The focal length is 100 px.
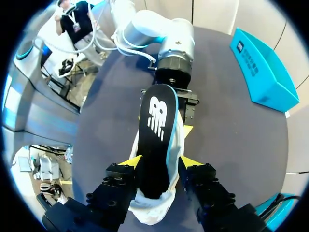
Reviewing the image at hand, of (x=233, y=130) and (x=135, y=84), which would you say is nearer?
(x=233, y=130)

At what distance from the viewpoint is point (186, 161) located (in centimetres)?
10.1

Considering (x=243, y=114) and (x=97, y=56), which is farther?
(x=97, y=56)

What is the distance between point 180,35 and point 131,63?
227mm

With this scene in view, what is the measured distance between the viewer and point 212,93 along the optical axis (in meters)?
0.279

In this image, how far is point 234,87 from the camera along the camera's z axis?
0.912 ft

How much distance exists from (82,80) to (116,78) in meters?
1.893

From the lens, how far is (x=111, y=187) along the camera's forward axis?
2.43 inches

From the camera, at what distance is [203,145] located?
23.7 centimetres

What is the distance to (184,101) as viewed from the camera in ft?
0.732

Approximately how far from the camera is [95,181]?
230 millimetres

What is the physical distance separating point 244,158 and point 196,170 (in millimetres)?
255

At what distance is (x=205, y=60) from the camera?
32.4 cm

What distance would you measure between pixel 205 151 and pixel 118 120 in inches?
10.06

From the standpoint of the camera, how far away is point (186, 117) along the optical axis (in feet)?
0.705

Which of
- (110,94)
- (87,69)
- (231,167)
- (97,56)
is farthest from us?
(87,69)

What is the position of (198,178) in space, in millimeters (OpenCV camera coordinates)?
(32, 51, 73)

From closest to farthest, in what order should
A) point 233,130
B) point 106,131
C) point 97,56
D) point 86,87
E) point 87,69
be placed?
point 233,130 → point 106,131 → point 97,56 → point 86,87 → point 87,69

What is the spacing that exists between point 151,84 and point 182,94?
13.3cm

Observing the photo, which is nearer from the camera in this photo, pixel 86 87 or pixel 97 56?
pixel 97 56

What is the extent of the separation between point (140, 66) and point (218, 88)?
0.284 meters

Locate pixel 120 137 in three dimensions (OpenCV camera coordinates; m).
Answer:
(-0.115, 0.052, 0.266)

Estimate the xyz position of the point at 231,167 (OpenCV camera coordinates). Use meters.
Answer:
(0.193, 0.133, 0.207)
